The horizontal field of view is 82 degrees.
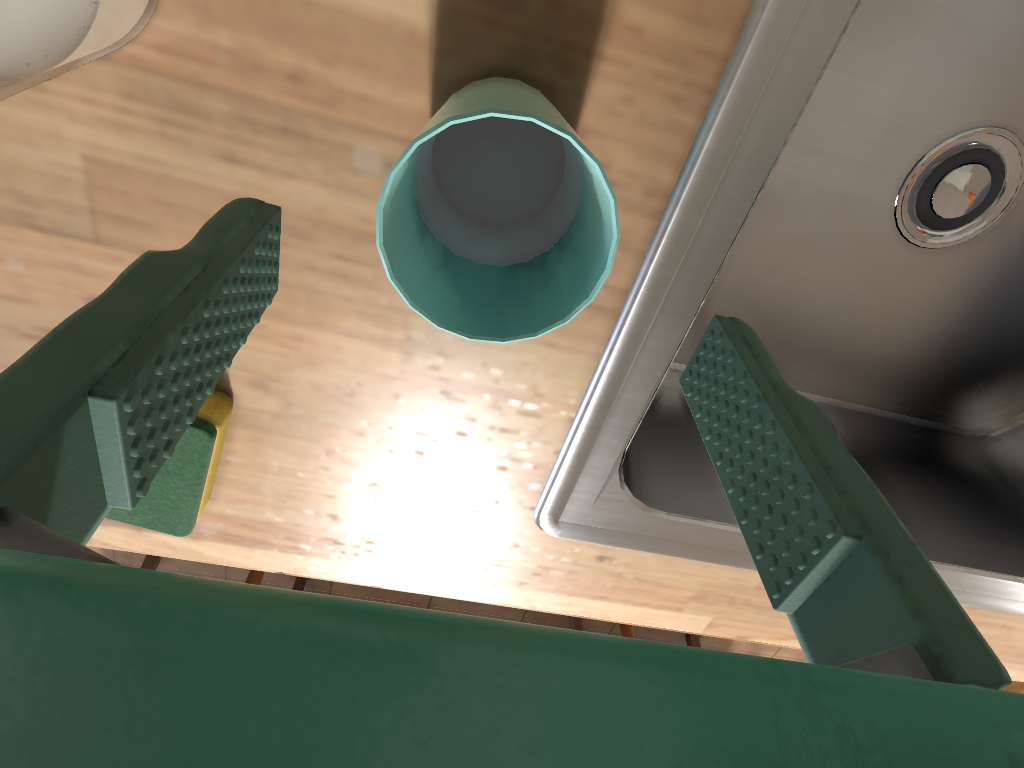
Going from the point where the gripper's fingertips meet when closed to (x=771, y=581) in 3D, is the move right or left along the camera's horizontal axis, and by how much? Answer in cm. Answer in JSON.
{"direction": "right", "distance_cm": 4.9}

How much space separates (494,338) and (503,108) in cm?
7.1

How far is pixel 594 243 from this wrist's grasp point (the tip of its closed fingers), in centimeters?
6.8

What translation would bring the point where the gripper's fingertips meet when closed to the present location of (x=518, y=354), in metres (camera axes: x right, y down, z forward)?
(0.006, 0.004, 0.172)

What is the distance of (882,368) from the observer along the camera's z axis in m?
0.535

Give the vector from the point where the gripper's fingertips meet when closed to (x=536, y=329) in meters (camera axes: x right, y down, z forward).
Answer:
(0.011, 0.002, 0.054)

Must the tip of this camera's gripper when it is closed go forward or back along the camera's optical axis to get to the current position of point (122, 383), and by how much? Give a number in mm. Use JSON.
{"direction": "back", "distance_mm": 69}

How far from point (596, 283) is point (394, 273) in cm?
6.4

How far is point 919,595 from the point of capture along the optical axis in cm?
8.3

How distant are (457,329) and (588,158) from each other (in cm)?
6.8

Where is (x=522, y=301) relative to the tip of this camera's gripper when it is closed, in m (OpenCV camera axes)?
(0.007, -0.010, 0.069)

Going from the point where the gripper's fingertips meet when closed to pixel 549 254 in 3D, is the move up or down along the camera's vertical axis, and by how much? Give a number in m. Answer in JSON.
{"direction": "up", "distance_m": 0.031}

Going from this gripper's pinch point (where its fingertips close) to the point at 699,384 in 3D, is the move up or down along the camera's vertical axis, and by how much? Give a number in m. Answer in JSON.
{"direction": "down", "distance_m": 0.020}

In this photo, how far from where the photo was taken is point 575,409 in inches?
13.37

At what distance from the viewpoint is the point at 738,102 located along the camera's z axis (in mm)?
241

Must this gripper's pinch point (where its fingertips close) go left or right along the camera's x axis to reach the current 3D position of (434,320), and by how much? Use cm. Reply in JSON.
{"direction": "left", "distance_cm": 2.3}

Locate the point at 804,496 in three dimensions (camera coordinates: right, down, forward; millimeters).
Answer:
(50, 19, 101)

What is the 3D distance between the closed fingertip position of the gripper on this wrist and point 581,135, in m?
0.141

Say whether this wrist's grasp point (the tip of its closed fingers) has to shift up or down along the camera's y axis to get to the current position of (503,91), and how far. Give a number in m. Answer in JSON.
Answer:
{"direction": "up", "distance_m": 0.077}

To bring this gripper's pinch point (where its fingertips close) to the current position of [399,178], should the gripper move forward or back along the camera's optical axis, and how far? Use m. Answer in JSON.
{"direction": "forward", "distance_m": 0.038}
